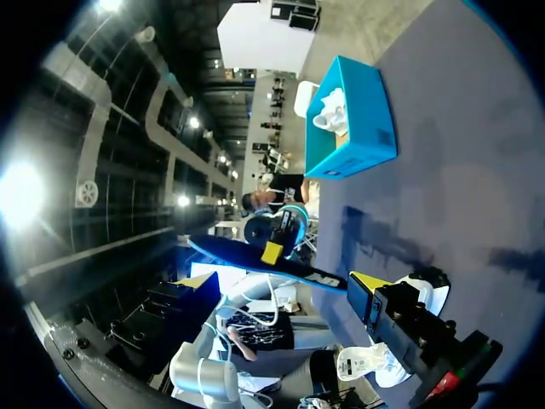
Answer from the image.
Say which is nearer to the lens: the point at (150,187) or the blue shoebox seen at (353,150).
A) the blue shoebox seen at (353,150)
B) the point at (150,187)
A)

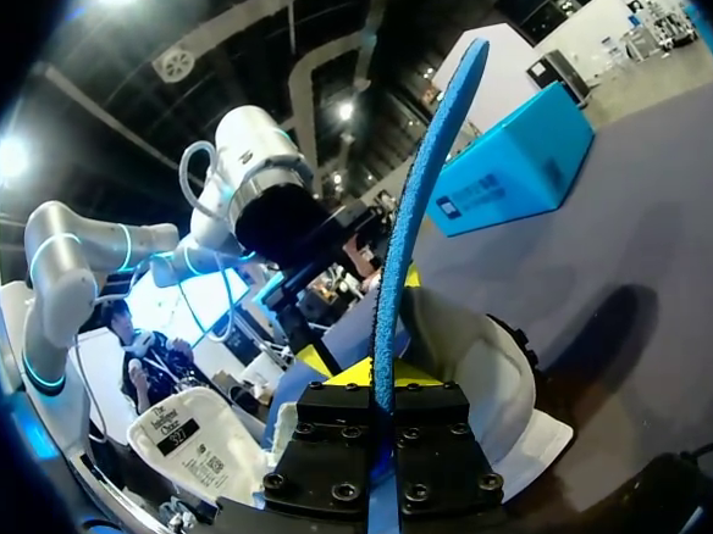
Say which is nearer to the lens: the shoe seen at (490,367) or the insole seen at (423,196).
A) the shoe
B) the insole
B)

